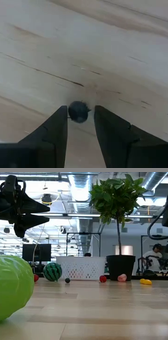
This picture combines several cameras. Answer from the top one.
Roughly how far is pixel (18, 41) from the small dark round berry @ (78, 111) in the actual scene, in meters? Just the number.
0.064
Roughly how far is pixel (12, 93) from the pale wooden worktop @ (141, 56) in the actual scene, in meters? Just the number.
0.093
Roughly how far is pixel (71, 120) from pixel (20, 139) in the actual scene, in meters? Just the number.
0.044
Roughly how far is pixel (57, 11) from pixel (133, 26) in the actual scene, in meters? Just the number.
0.051
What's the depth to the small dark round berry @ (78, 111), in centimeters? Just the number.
10.2
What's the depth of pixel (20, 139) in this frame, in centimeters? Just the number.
11.2
